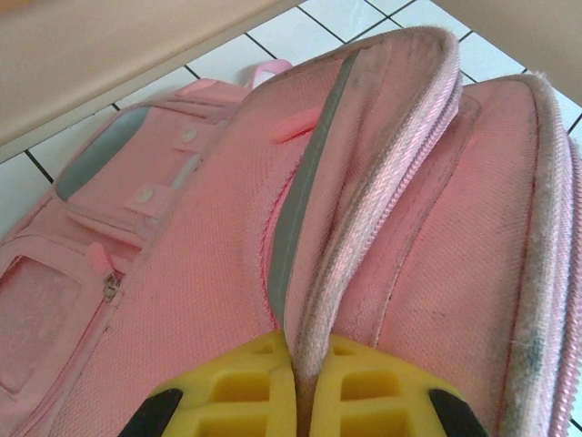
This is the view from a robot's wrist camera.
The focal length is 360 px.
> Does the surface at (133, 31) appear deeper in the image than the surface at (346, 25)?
No.
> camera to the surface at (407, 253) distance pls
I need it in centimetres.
~9.3 cm.
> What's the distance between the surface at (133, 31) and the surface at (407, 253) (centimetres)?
~43.1 cm.
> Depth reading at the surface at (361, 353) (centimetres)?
~7.8 cm.
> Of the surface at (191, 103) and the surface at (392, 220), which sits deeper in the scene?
The surface at (191, 103).
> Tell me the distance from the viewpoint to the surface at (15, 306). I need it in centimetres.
~29.3 cm.
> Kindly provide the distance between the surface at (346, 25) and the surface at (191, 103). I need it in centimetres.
~27.2 cm.
